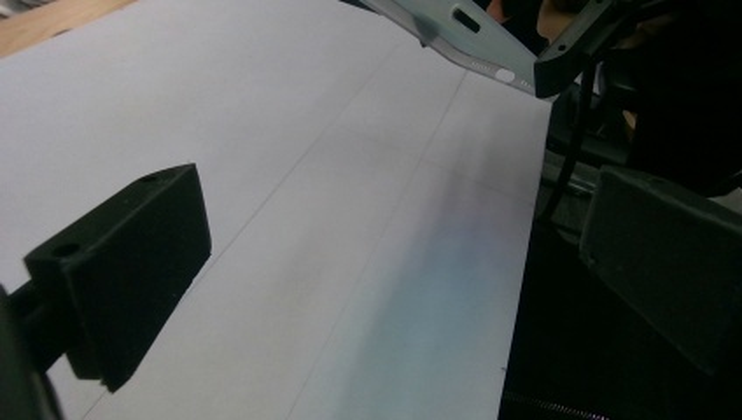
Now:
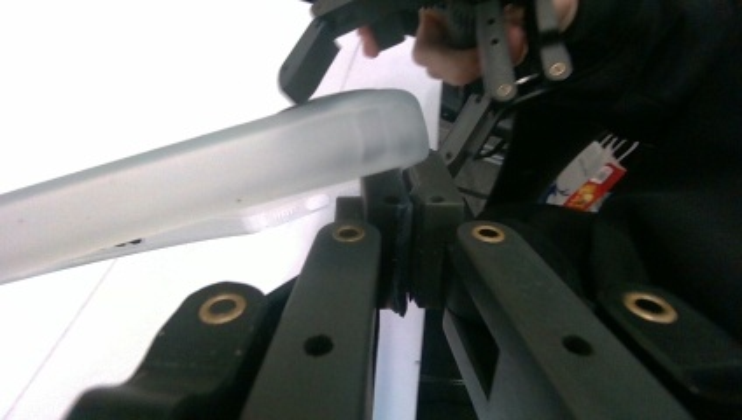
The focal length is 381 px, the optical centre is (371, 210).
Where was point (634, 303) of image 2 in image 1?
on the gripper
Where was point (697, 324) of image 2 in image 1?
on the gripper
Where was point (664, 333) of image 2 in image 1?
on the gripper
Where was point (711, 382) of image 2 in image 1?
on the gripper
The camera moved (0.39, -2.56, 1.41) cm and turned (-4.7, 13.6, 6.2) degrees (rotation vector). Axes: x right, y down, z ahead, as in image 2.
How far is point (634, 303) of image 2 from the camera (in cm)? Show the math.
Same point in image 1: it moves with the camera, so can't triangulate
Depth ≈ 6.4 cm
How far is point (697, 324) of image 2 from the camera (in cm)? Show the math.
Same point in image 1: it moves with the camera, so can't triangulate
Depth ≈ 5.9 cm
